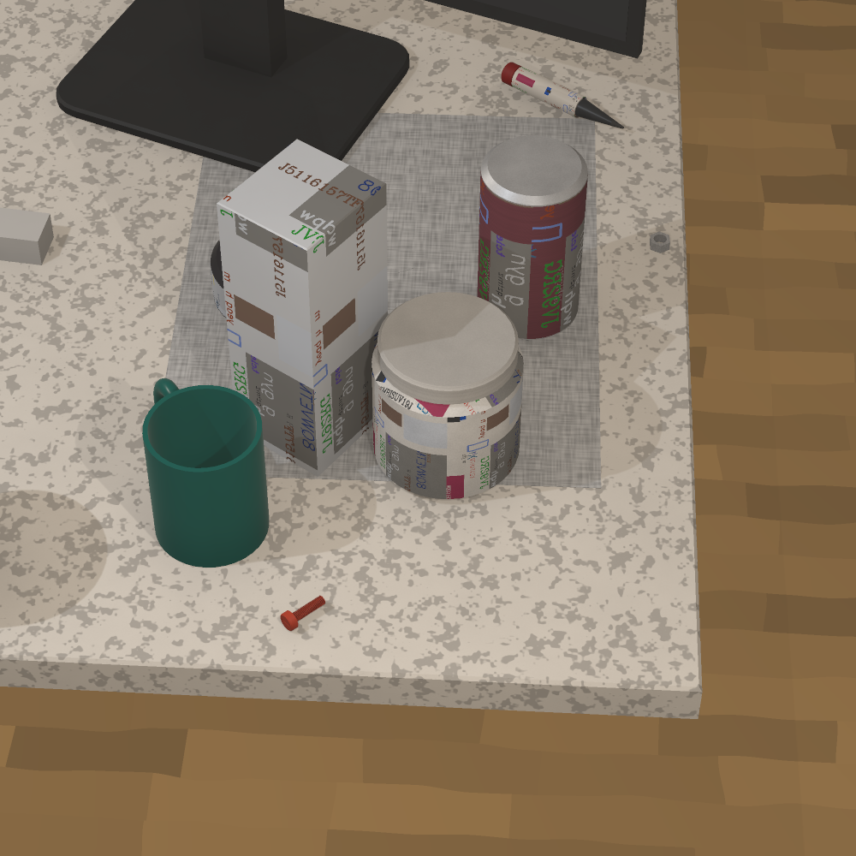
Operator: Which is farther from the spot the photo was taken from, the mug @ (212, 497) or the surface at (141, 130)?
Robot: surface at (141, 130)
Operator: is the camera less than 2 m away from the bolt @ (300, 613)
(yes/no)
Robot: yes
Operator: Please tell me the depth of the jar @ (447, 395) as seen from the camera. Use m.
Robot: 1.27
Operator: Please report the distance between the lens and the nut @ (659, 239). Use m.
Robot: 1.50
